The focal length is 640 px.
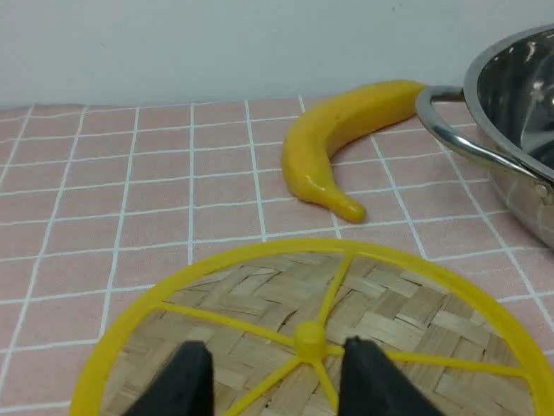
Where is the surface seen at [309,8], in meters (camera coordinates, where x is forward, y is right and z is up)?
(0.537, 0.027, 0.164)

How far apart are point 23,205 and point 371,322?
270 millimetres

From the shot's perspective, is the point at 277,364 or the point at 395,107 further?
the point at 395,107

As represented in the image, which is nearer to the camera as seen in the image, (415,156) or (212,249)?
(212,249)

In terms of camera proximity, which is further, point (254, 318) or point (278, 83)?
point (278, 83)

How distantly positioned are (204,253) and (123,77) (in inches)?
9.33

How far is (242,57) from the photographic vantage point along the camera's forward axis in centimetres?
55.8

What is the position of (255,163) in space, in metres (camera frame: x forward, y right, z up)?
(0.479, -0.016, 0.033)

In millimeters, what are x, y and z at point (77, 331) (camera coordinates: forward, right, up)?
(344, -108, -67)

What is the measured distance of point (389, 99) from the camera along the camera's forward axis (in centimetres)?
50.5

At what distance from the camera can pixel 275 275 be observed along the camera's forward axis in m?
0.342

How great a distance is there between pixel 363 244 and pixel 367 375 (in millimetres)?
279

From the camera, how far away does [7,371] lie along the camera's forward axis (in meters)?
0.324

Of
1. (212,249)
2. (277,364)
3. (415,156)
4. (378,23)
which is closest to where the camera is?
(277,364)

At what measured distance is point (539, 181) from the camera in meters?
0.320

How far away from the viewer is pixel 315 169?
42.4 centimetres

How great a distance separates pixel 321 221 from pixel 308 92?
199mm

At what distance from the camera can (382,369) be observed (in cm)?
10.1

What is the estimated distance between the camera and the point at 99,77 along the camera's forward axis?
1.841ft

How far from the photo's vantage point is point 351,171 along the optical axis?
0.464 metres

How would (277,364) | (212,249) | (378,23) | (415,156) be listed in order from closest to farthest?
1. (277,364)
2. (212,249)
3. (415,156)
4. (378,23)

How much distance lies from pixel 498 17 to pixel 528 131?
0.140 meters

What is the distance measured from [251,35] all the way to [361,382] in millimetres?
482
